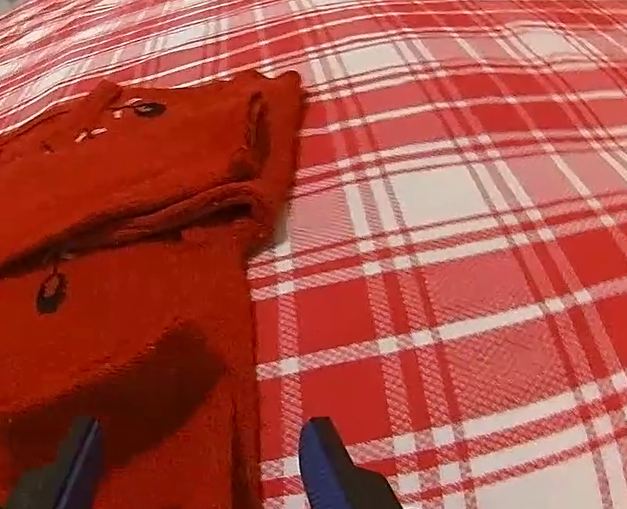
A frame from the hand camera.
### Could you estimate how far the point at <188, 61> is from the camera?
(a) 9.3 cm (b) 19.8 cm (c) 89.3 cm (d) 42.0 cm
(d)

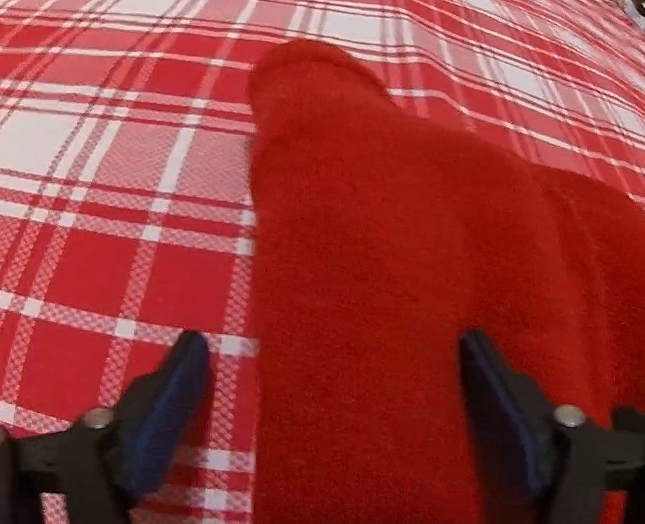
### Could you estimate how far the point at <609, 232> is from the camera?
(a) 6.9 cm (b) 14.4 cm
(b)

